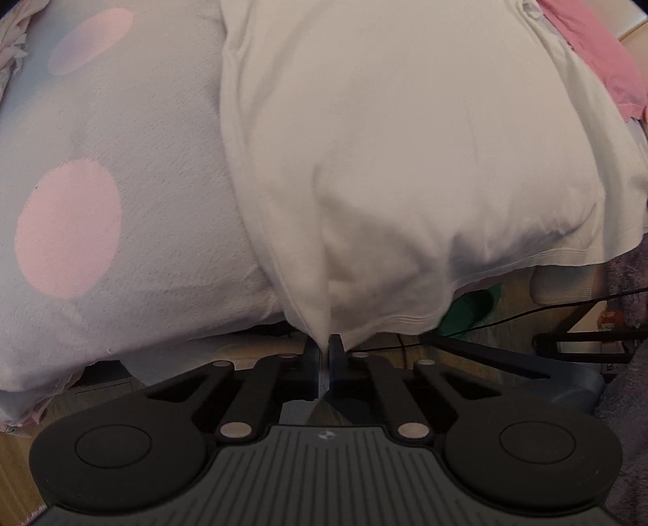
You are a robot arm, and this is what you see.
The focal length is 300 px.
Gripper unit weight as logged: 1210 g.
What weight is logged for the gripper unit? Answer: 1210 g
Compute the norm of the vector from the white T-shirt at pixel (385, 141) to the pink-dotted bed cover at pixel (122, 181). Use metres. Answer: It comes to 0.137 m.
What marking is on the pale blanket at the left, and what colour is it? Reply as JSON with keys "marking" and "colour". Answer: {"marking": "large round dots", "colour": "pink"}
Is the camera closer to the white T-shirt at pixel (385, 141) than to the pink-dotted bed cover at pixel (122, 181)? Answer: No
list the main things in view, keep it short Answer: gripper, white garment, dotted blanket, pink fabric, black cable, green item
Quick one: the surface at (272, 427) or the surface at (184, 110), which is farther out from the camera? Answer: the surface at (184, 110)
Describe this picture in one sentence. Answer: A black two-jaw gripper pinches the edge of a white cloth garment lying on a bed with a pale, pink-spotted cover.
